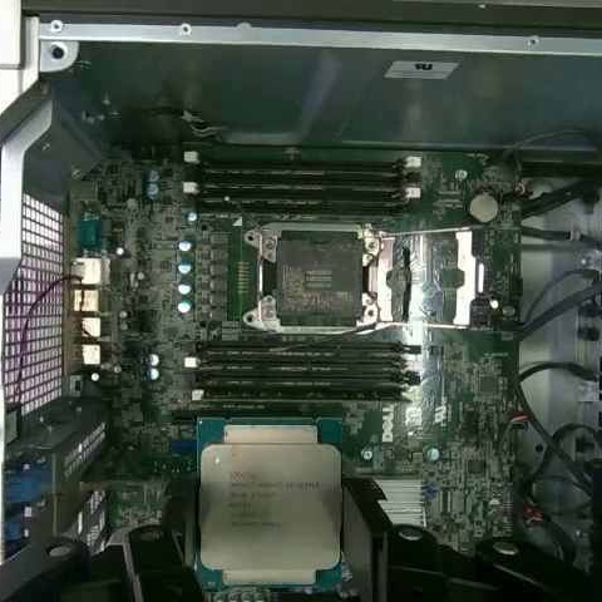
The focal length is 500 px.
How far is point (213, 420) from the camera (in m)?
0.148
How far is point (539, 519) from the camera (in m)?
0.341
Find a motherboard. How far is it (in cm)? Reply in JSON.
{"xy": [269, 287], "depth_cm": 34.4}
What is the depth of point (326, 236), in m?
0.345
